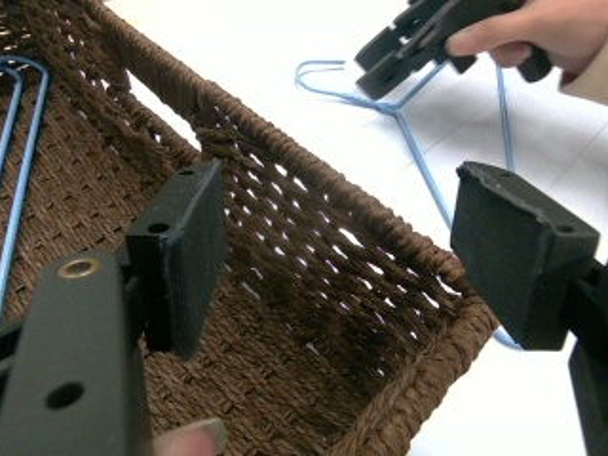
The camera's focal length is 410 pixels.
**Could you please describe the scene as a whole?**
A brown woven basket occupies much of the view, with a blue hanger partly visible inside it and another lying on the white surface beside it. Black gripper jaws extend into the foreground on either side of the basket's edge. At the upper right, a hand holds another black gripping device near the hanger on the surface.

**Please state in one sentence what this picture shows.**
The picture shows a close view of a brown woven basket and blue hangers on a white surface, with black gripper parts in the foreground.

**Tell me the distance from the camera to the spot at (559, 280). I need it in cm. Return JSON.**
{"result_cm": 7.8}

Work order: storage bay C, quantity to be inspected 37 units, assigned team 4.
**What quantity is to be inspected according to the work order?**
37 units

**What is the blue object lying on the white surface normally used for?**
It is normally used for hanging clothes.

